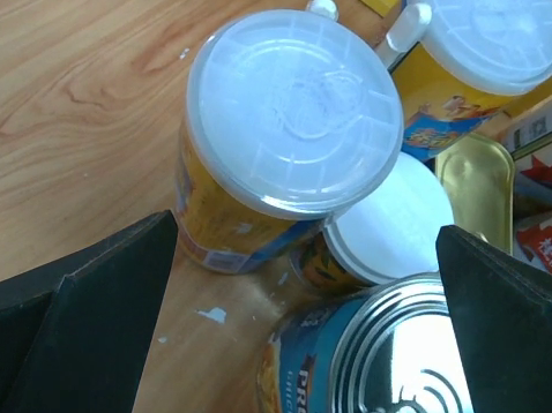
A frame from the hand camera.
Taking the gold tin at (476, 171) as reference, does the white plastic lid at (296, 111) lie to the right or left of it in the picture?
Left
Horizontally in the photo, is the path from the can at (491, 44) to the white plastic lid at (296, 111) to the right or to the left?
Left
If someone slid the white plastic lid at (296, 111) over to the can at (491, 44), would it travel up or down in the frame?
Up
